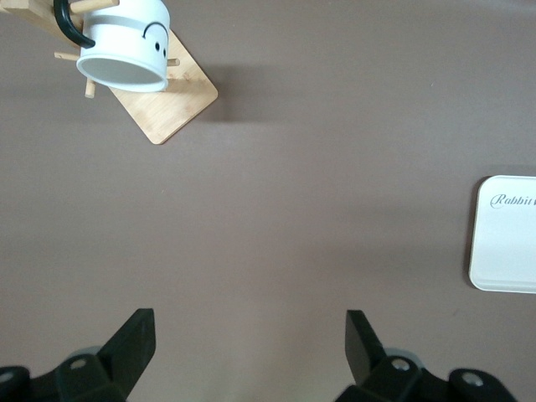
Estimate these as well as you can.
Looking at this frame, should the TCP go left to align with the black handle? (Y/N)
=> Y
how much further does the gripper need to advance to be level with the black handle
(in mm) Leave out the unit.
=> 152
